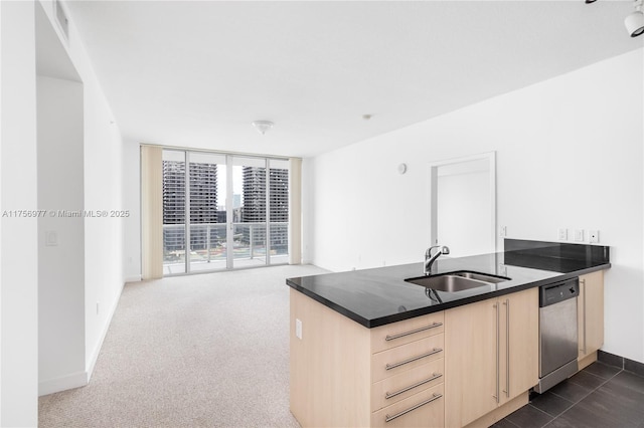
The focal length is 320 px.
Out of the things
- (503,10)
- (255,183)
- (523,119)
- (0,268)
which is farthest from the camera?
(255,183)

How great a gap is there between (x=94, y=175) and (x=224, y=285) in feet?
10.5

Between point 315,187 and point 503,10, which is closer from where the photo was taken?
point 503,10

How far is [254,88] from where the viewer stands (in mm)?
3326

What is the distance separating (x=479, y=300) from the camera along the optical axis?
1.75 metres

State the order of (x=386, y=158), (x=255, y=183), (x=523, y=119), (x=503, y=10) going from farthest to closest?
(x=255, y=183) → (x=386, y=158) → (x=523, y=119) → (x=503, y=10)

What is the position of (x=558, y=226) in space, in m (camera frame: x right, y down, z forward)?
(2.23, 0.12, 3.00)

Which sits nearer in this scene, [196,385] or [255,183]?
[196,385]

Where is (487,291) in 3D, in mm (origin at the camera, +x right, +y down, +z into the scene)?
(932, 439, 1796)

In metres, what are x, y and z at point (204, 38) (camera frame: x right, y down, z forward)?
(-0.87, -1.30, 2.36)

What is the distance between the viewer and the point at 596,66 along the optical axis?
2.76 m

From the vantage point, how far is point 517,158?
11.0ft

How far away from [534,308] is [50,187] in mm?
3484

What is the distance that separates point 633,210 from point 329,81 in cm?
280

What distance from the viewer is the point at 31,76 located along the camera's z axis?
1457mm

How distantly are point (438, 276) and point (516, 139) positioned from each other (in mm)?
1977

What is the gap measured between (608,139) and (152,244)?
265 inches

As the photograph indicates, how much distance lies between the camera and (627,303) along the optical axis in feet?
8.60

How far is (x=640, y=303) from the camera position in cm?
255

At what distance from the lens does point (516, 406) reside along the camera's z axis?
211cm

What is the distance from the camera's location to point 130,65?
9.20 ft

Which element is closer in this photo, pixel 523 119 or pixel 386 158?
pixel 523 119

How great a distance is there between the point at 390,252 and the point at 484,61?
10.2ft
